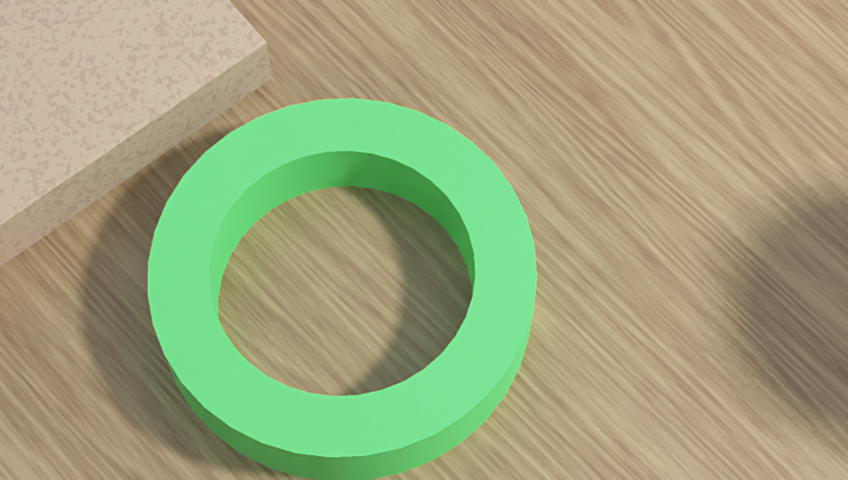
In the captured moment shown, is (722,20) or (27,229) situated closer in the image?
(27,229)

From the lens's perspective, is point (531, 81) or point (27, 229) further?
point (531, 81)

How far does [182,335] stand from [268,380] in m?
0.03

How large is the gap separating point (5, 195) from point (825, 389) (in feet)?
0.81

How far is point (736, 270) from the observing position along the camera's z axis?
51.6 cm

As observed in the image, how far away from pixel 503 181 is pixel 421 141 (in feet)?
0.09

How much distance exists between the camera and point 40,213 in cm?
50.7

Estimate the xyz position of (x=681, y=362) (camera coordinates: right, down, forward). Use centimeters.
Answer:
(7.6, 3.6, 50.4)

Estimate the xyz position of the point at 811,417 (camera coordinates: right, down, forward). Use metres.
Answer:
(0.112, 0.051, 0.498)

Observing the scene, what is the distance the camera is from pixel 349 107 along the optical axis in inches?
20.12

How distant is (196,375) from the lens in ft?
1.56

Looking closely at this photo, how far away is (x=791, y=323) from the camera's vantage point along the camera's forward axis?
1.672 feet

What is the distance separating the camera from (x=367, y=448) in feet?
1.54

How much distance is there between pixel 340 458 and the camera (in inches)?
18.46

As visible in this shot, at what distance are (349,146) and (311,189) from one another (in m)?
0.03

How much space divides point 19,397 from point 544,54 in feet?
0.64

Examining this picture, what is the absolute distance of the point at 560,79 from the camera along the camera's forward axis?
1.780ft

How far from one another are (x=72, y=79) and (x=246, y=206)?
6.6cm

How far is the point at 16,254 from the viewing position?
1.693 feet

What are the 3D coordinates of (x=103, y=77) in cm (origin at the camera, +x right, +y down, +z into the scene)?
(-9.6, -4.9, 51.5)
